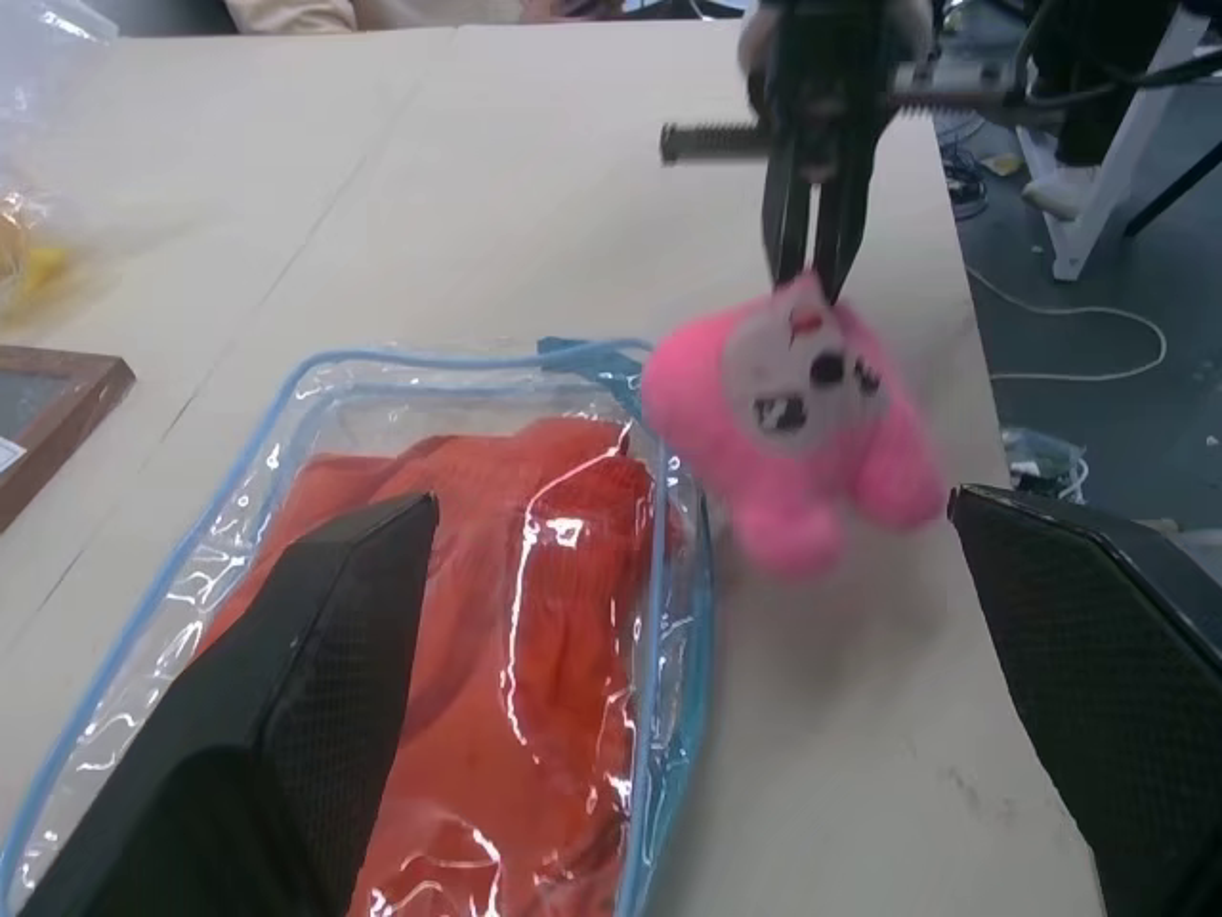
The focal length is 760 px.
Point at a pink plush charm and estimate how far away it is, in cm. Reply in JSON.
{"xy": [774, 392], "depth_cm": 22.3}
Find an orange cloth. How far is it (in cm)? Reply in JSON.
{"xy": [503, 816], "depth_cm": 22.1}
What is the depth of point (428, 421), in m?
0.354
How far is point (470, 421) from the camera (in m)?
0.349
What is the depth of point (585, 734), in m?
0.236
